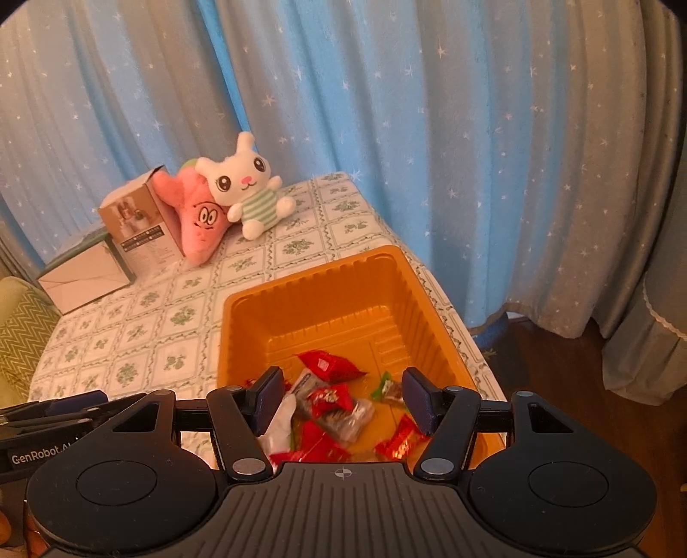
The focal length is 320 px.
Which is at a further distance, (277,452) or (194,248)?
(194,248)

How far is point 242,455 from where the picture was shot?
60mm

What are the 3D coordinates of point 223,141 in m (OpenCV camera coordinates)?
(-0.273, -0.362, 0.649)

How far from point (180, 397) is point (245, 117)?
24.18 inches

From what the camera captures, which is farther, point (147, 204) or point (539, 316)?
point (539, 316)

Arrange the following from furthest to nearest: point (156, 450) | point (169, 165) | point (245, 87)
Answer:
1. point (169, 165)
2. point (245, 87)
3. point (156, 450)

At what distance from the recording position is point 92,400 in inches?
7.16

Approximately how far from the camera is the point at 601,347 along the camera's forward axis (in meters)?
0.977

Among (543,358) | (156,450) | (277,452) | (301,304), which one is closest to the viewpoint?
(156,450)

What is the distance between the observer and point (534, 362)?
3.422 feet

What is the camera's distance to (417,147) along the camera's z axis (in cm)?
73.4

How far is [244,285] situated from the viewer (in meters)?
0.487

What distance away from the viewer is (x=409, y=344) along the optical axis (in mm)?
329

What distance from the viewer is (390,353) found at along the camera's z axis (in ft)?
1.121

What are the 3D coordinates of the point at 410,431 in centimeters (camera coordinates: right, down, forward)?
(5.9, 11.5, 25.6)

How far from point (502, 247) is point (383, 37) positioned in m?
0.710

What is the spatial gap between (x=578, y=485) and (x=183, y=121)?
35.59 inches

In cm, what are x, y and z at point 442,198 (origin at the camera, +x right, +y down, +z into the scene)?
(27.2, -26.6, 81.1)

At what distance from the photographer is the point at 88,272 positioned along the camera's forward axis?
0.551m

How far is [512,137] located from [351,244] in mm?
573

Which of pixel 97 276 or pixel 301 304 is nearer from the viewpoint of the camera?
pixel 301 304

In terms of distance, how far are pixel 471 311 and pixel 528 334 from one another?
0.321 metres

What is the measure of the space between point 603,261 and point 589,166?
1.041ft
